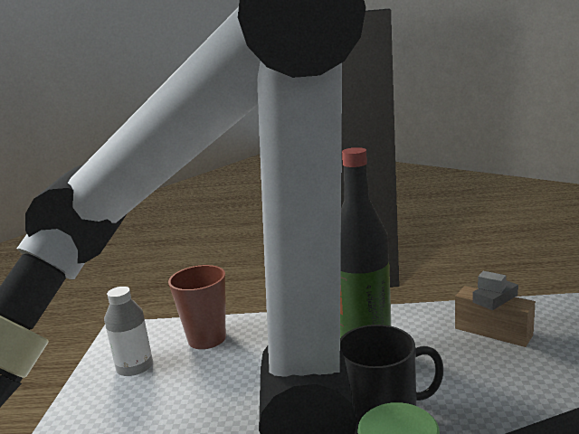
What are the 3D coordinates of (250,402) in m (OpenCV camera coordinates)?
(-0.051, 0.240, 0.751)

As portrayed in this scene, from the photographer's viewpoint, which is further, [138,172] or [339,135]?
[138,172]

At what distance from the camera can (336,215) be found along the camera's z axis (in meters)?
0.485

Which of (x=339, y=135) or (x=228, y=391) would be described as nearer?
(x=339, y=135)

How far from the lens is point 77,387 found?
0.822 meters

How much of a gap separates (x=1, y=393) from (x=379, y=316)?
0.443 meters

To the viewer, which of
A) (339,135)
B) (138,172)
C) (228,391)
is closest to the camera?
(339,135)

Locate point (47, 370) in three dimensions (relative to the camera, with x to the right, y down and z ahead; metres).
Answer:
(-0.867, 0.550, 2.112)

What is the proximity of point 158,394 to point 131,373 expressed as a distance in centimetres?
6.9

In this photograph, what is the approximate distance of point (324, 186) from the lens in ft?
1.524

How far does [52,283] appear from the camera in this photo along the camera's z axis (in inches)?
24.99

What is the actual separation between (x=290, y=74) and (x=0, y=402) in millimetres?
450

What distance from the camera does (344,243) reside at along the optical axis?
0.728m

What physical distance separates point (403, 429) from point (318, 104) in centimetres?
27.4

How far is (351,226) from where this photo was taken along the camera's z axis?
2.377 feet

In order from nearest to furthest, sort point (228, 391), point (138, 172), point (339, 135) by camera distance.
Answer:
point (339, 135), point (138, 172), point (228, 391)

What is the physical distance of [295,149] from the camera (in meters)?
0.449

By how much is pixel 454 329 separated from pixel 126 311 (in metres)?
0.478

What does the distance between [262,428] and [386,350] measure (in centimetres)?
23.3

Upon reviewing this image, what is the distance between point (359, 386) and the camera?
0.632 m

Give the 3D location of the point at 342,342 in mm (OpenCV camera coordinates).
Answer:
(62, 147, 676)

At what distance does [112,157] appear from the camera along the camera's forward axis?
568 mm
